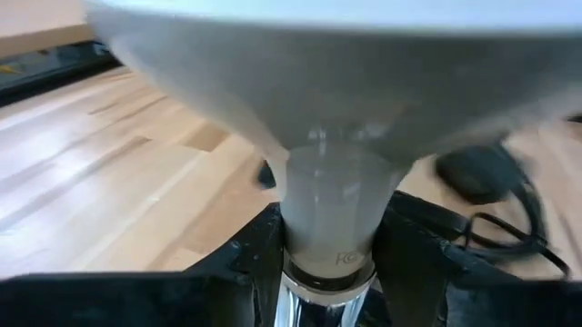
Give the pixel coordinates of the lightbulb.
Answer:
[328, 136]

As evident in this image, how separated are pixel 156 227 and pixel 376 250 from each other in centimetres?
17.4

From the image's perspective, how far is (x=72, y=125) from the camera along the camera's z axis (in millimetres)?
318

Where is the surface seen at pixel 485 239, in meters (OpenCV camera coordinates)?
(0.146, 0.055, 0.222)

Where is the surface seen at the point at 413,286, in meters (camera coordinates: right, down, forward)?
(0.028, 0.028, 0.069)

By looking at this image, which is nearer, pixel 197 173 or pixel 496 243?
pixel 496 243

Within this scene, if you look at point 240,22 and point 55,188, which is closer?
point 240,22

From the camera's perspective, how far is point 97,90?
0.396m

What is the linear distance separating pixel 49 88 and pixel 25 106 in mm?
50

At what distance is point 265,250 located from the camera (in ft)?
0.230

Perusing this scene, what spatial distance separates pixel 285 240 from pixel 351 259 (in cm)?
2.1

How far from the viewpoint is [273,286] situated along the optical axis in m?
0.081

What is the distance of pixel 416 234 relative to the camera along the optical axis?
77 mm

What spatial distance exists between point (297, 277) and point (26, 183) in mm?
263

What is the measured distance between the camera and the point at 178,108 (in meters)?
0.367

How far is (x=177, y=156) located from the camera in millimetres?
284

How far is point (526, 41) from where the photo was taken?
3.9 cm

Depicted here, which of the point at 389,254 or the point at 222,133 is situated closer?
the point at 389,254
